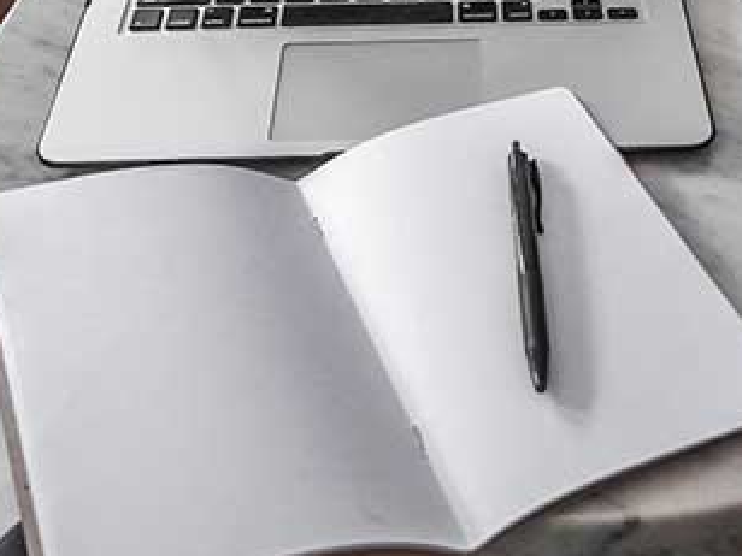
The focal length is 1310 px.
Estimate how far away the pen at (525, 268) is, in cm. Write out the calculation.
Edge pixels: (521, 145), (543, 394)
Actual span across the view ≈ 12.7 cm
Span in the image = √((543 − 521)² + (394 − 145)²) = 250 px
Distance from the camera = focal length × actual span ÷ span in the image = 1310 × 12.7 ÷ 250 = 66.5 cm
